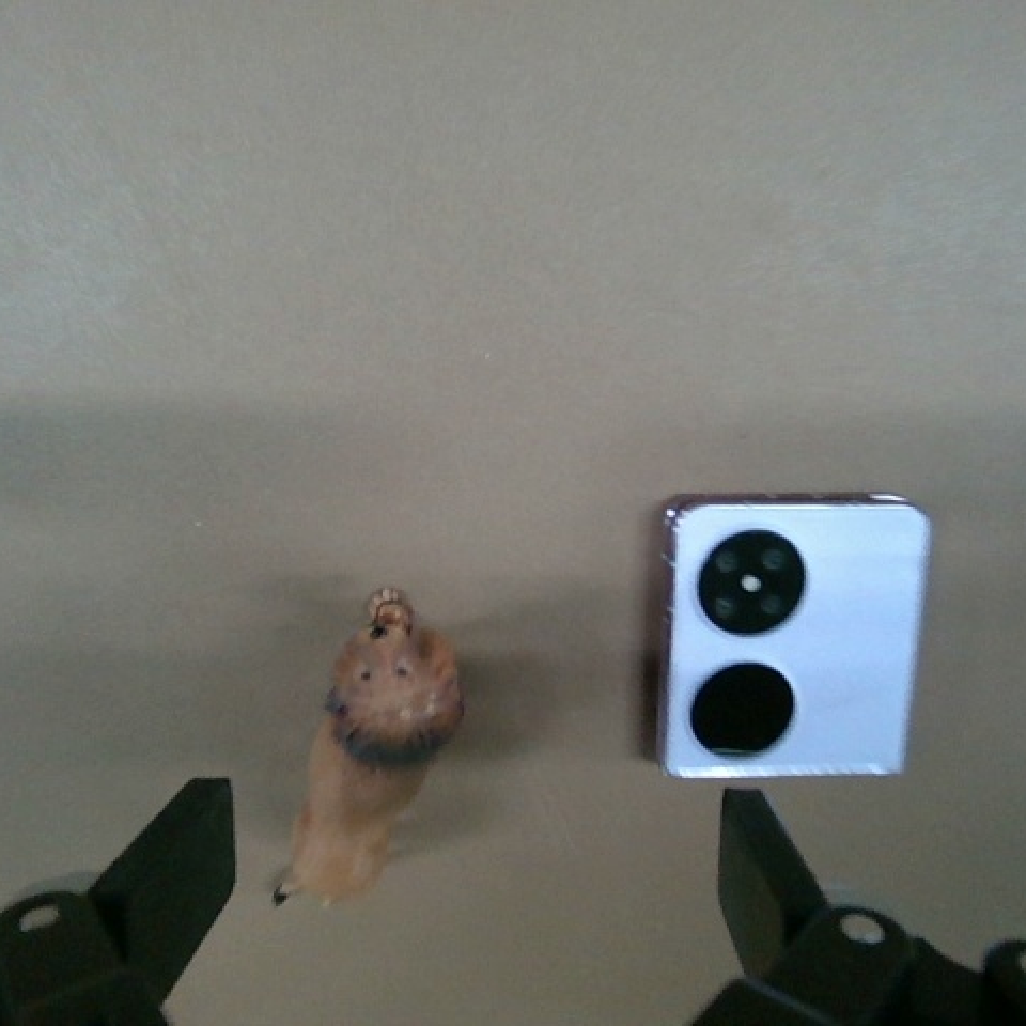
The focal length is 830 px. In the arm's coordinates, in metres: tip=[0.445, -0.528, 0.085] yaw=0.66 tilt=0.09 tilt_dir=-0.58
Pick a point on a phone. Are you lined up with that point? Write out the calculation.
Phone: pixel (791, 635)
Spot straight below the gripper: (487, 675)
Offset right in the picture ≈ 0.087 m
Offset up in the picture ≈ 0.016 m
Picture right, in the arm's axes = (cos(yaw), sin(yaw)) = (cos(0.66), sin(0.66)) = (0.790, 0.613)
Picture up, in the arm's axes = (-sin(yaw), cos(yaw)) = (-0.613, 0.790)
Move = offset right · picture right + offset up · picture up = 0.087 · (0.790, 0.613) + 0.016 · (-0.613, 0.790) = (0.059, 0.066) m
Target = tip + move = (0.445, -0.528) + (0.059, 0.066) = (0.504, -0.462) m
Distance to move = √(0.059² + 0.066²) = 0.089 m
Lined up (within 0.02 m)? 0.089 ≥ 0.02, so no
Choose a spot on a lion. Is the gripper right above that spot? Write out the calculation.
Lion: pixel (372, 749)
Spot straight below the gripper: (487, 675)
Offset right in the picture ≈ -0.023 m
Offset up in the picture ≈ 0.011 m, ignoring height (the point only appears below the landing spot because of the viewpoint)
Picture right, in the arm's axes = (cos(yaw), sin(yaw)) = (cos(0.66), sin(0.66)) = (0.790, 0.613)
Picture up, in the arm's axes = (-sin(yaw), cos(yaw)) = (-0.613, 0.790)
Move = offset right · picture right + offset up · picture up = -0.023 · (0.790, 0.613) + 0.011 · (-0.613, 0.790) = (-0.025, -0.005) m
Target = tip + move = (0.445, -0.528) + (-0.025, -0.005) = (0.420, -0.533) m
Distance to move = √((-0.025)² + (-0.005)²) = 0.025 m
Lined up (within 0.02 m)? 0.025 ≥ 0.02, so no
